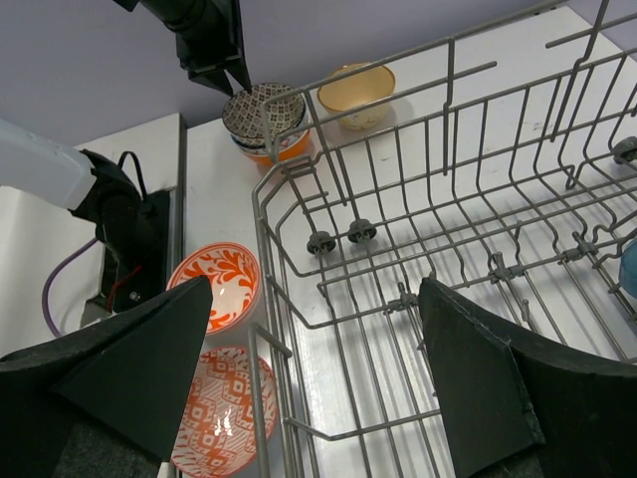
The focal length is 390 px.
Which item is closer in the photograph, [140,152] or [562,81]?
[562,81]

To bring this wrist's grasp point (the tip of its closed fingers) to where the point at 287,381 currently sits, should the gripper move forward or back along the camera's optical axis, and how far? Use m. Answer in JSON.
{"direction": "forward", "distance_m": 0.136}

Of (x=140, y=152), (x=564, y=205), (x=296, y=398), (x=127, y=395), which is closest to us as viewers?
(x=127, y=395)

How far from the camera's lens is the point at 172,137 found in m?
0.702

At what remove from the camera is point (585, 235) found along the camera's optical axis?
427 millimetres

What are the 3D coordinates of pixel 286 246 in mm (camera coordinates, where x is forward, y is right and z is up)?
(522, -52, -13)

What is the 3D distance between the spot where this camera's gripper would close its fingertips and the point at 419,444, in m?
0.286

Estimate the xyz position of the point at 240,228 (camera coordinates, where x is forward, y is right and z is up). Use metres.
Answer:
(0.557, -0.121, 0.012)

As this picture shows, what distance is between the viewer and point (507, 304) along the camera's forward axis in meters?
0.402

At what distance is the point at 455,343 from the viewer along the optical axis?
105 mm

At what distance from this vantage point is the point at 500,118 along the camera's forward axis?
559 millimetres

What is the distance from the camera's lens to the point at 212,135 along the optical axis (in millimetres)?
687

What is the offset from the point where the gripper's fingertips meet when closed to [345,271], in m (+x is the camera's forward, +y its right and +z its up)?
(0.298, 0.029, -0.021)

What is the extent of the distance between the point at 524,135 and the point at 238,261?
41.8cm

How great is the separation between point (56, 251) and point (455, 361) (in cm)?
69.4

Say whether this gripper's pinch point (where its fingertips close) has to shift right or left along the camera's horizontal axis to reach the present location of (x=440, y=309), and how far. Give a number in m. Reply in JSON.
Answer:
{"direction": "right", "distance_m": 0.040}

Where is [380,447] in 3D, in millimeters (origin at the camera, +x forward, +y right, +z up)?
(368, 52, -200)

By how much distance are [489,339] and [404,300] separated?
1.071 feet

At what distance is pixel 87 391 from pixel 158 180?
62.8 centimetres

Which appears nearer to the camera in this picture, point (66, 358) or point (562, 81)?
point (66, 358)

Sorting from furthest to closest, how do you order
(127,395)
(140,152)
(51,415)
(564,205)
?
(140,152) > (564,205) > (127,395) > (51,415)

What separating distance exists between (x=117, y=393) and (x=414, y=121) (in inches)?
13.59

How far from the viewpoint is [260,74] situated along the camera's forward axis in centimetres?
71.0

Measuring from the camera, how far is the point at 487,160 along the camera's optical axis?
1.717 ft

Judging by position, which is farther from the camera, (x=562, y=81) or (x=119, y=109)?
(x=119, y=109)

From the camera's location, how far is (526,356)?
0.075 metres

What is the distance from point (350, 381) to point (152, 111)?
0.614 metres
